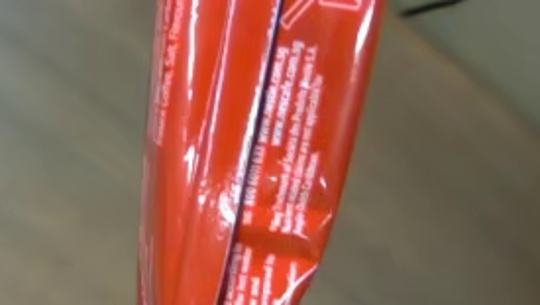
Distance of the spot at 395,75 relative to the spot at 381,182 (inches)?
3.6 in.
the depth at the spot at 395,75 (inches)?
21.2 in.
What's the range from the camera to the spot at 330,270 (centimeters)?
46.8 cm.
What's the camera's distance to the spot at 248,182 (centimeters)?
8.0 cm.
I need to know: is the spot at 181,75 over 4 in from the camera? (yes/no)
No.
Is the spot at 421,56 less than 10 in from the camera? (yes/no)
No.
